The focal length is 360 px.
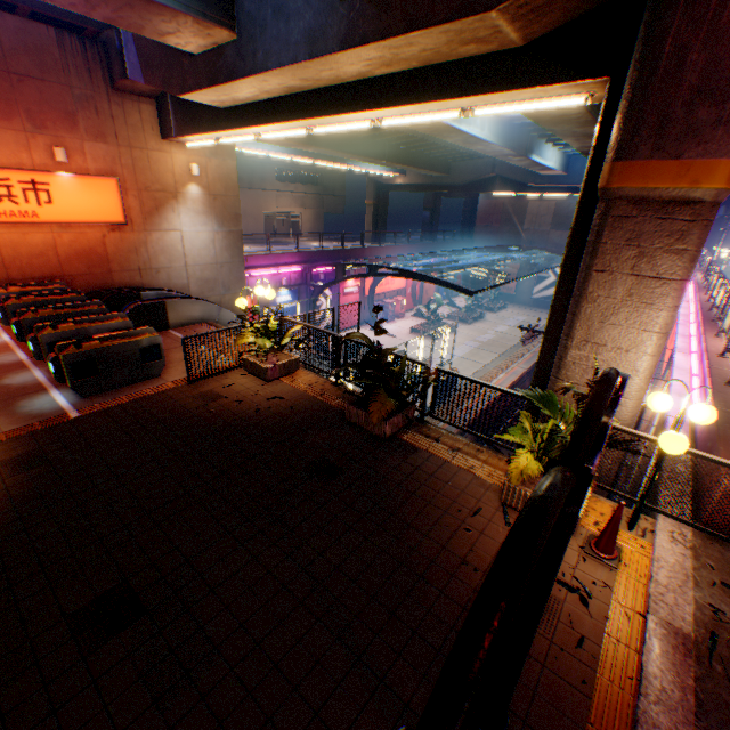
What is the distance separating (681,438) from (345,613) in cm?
441

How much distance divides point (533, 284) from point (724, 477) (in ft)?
144

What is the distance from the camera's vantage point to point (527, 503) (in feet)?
3.26

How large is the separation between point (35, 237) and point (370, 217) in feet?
127

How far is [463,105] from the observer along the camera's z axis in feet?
24.8

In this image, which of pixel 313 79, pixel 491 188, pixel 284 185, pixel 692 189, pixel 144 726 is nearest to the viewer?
pixel 144 726

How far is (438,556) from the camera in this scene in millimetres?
4789

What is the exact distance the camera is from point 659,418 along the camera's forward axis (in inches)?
466

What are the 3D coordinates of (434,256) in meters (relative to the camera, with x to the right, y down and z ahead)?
(6.38, -10.07, 33.75)

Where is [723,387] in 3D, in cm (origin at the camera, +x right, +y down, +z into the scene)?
(809, 50, 823)

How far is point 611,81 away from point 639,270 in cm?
302

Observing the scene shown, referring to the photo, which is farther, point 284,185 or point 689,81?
point 284,185

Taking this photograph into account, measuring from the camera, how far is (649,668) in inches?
143

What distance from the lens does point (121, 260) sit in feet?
47.7

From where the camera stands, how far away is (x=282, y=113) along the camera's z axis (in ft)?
33.2

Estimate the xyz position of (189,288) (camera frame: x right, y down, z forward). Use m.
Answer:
(-8.13, -3.58, 16.95)

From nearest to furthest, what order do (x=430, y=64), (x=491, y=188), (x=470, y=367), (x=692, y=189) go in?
(x=692, y=189), (x=430, y=64), (x=470, y=367), (x=491, y=188)

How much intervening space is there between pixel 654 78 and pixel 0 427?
11.9m

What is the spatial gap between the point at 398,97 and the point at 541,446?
25.2ft

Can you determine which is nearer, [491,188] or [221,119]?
[221,119]

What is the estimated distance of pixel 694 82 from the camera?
455 cm

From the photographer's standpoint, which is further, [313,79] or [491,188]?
[491,188]

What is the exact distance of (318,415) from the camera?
784 cm
